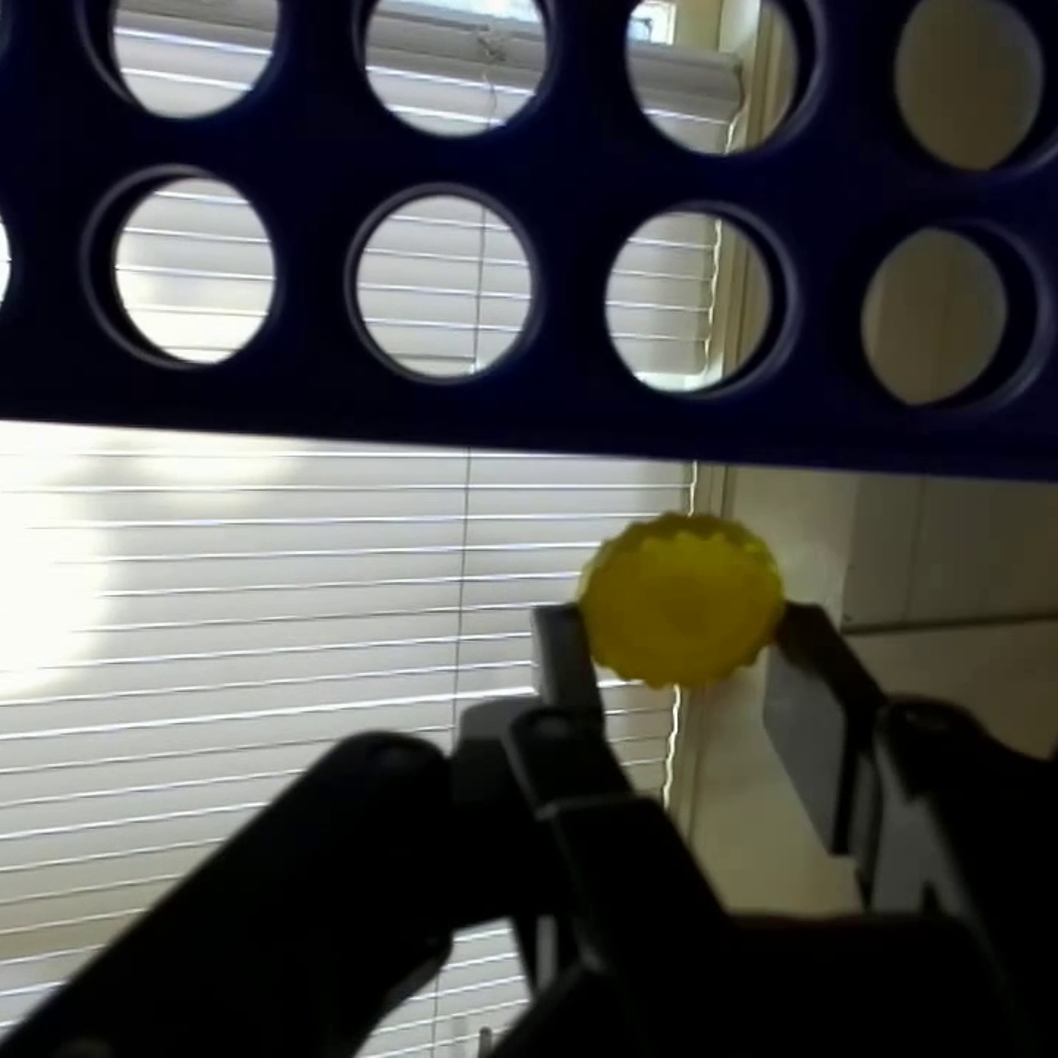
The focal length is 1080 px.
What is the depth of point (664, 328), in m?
0.745
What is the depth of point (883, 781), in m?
0.119
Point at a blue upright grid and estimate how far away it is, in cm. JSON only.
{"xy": [453, 420], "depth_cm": 15.1}
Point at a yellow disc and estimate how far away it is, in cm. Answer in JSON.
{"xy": [682, 600], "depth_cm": 16.8}
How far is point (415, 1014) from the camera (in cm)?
81.1
